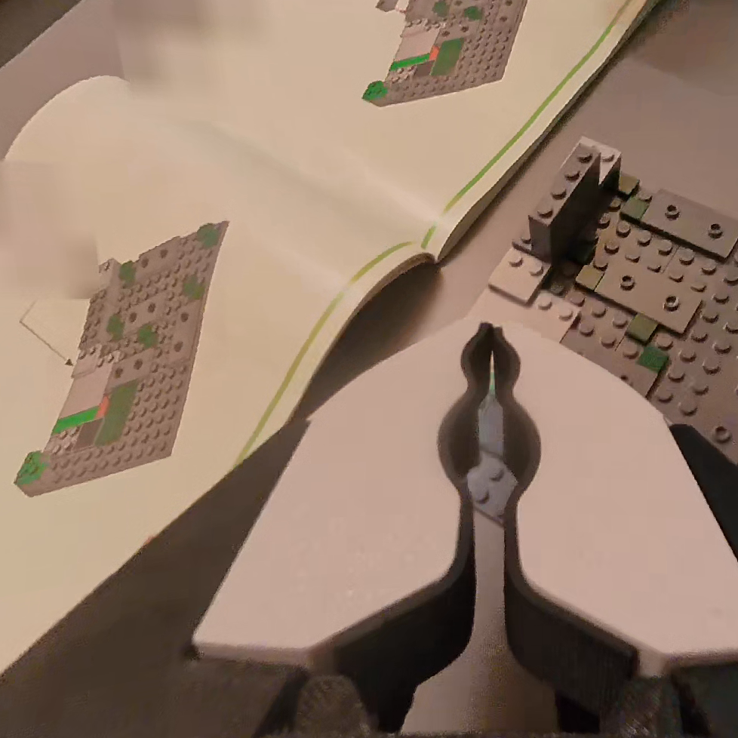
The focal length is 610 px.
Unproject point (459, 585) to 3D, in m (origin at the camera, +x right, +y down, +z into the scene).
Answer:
(0.011, 0.026, 0.071)

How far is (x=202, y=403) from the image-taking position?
0.221m

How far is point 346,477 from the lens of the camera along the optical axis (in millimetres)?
87

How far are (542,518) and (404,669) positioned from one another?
2.4 centimetres

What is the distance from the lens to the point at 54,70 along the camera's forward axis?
32.9 cm

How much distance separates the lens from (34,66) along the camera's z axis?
33.5cm

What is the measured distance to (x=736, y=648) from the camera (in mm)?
57

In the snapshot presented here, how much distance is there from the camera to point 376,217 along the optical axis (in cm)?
23.0

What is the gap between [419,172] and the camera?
237 mm

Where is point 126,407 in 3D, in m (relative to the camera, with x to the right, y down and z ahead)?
(-0.078, 0.013, 0.233)

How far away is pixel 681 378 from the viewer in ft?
0.570

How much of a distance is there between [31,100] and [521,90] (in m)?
0.230

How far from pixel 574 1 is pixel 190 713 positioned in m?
0.289
